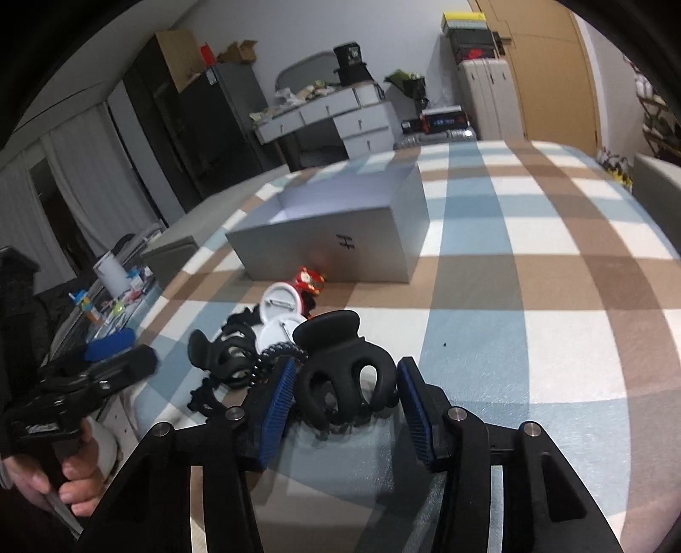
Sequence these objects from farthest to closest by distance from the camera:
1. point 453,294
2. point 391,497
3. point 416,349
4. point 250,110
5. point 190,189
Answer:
1. point 190,189
2. point 250,110
3. point 453,294
4. point 416,349
5. point 391,497

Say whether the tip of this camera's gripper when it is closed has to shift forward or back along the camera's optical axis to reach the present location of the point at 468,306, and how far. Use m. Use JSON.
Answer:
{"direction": "forward", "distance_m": 0.029}

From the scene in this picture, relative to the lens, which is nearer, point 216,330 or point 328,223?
point 328,223

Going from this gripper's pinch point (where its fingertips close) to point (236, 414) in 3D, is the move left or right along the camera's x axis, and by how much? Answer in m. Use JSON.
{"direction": "left", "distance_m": 0.037}

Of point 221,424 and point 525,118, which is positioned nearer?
point 221,424

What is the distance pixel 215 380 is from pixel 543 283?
24.9cm

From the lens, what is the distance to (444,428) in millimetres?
70

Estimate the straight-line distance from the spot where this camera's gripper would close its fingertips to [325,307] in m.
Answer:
0.083

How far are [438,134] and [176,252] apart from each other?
1.289 m

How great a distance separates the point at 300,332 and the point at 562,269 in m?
0.187

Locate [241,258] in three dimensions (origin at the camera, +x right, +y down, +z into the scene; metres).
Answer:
(-0.114, -0.038, 0.264)

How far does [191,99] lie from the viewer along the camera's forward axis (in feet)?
4.627

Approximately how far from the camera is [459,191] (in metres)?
0.288

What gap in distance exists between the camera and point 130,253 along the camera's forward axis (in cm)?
124.2

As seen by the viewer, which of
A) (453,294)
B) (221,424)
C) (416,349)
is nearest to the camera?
(221,424)

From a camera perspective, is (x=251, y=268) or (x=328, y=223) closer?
(x=328, y=223)

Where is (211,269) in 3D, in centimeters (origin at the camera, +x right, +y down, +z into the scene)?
(-21.2, -3.9, 36.8)

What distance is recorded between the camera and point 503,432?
0.216ft

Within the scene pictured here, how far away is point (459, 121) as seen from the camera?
104.1 cm

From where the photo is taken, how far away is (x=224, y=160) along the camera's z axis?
181.6 cm

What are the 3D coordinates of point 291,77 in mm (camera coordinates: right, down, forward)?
(-449, -1750, 1534)

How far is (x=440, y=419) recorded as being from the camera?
0.238ft

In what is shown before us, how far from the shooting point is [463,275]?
181mm

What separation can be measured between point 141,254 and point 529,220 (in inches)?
36.60

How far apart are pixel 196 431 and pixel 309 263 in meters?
0.173

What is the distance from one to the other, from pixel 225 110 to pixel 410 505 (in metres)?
2.243

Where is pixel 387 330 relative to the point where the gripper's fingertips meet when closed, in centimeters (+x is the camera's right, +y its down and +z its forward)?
(2.4, -1.3, 3.9)
